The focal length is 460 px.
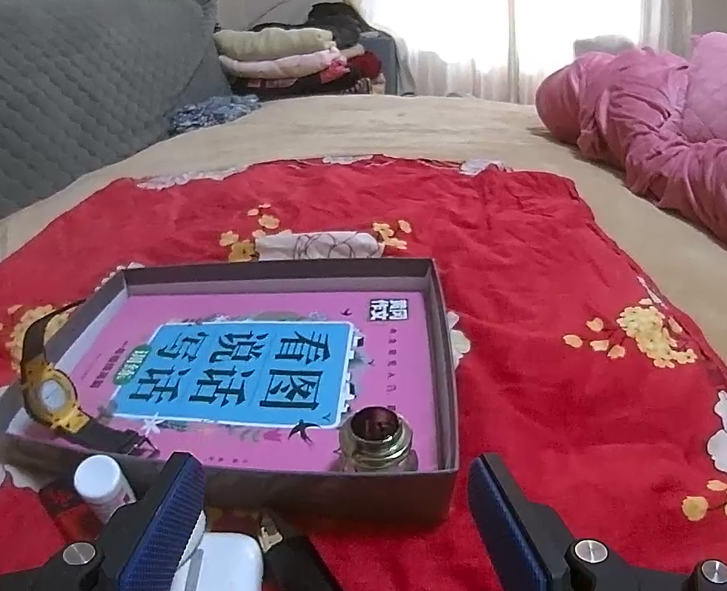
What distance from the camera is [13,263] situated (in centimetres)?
50.1

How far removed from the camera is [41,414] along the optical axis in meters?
0.244

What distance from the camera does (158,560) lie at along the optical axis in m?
0.074

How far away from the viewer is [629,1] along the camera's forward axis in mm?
2142

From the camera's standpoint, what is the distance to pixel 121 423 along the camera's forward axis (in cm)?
26.6

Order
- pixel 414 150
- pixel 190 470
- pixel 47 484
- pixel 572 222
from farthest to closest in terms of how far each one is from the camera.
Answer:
1. pixel 414 150
2. pixel 572 222
3. pixel 47 484
4. pixel 190 470

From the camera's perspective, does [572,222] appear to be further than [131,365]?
Yes

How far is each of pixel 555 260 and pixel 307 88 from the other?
5.507ft

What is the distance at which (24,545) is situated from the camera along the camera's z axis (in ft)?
0.590

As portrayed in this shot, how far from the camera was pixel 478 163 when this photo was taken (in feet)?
2.452

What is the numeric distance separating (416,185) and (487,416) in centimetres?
45.1

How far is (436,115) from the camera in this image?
1287mm

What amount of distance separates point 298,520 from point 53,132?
1.098 meters

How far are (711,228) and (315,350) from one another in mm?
648

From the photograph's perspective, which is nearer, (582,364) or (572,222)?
(582,364)

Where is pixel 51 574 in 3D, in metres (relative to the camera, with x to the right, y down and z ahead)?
(-0.054, 0.047, 0.055)

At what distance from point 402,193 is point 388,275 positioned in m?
0.272

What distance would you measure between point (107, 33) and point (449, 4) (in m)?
2.076

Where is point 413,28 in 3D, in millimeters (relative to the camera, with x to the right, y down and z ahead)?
(323, -1657, 2493)

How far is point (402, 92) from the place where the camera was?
264.6cm

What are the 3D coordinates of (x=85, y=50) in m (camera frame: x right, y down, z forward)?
(-0.747, -0.701, 0.965)

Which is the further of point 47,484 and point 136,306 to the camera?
point 136,306

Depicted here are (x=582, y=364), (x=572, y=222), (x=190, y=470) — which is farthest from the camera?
(x=572, y=222)
